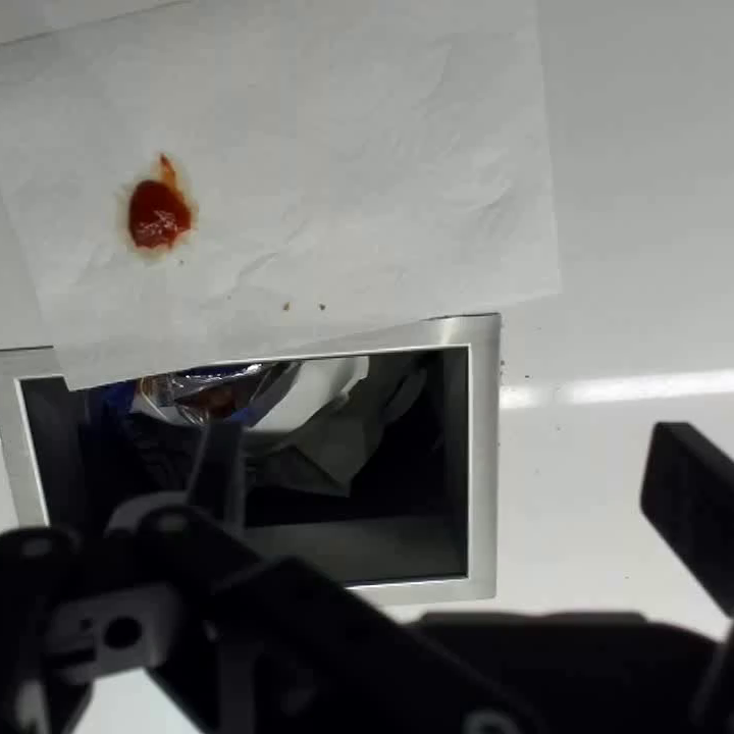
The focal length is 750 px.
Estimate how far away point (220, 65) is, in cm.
36.6
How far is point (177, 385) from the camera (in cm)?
59.6
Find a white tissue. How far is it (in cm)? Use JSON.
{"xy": [344, 115], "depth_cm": 37.5}
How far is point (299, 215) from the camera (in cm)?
39.2
